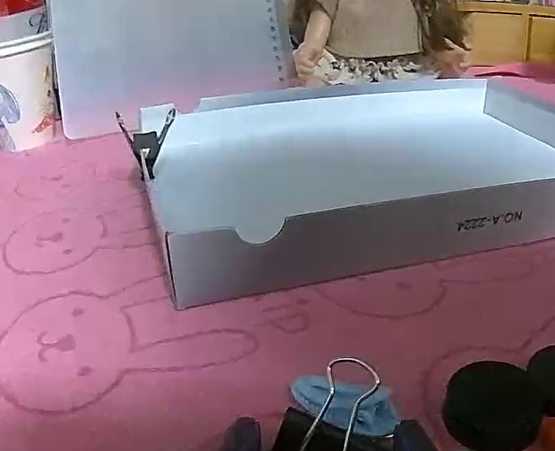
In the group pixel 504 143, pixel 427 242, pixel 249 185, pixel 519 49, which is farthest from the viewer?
pixel 519 49

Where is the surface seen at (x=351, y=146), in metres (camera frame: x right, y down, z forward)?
(0.052, -0.057, 0.412)

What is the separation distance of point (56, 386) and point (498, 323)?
0.174 metres

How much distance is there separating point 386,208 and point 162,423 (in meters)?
0.127

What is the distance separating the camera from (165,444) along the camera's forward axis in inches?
6.86

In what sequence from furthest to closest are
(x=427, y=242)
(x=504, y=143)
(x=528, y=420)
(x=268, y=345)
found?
(x=504, y=143) → (x=427, y=242) → (x=268, y=345) → (x=528, y=420)

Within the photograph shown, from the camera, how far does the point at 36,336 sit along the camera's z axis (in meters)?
0.230

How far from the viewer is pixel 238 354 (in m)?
0.214

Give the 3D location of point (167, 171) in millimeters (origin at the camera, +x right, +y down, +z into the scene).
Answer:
(-72, -36, 379)

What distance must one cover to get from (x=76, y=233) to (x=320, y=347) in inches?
6.61

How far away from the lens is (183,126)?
432mm

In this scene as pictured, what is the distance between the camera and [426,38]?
0.559 metres

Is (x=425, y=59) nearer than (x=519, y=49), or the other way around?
(x=425, y=59)

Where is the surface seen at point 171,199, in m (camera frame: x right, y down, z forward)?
(-0.061, -0.016, 0.336)

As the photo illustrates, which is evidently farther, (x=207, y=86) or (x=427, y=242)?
(x=207, y=86)

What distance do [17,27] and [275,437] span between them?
41.1cm

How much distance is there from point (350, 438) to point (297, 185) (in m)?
0.211

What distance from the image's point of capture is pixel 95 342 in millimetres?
225

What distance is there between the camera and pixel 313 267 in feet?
0.814

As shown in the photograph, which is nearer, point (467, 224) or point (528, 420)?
point (528, 420)

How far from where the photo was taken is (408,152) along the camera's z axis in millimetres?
398

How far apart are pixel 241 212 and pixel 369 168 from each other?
0.100 meters

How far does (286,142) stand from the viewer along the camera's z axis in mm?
420
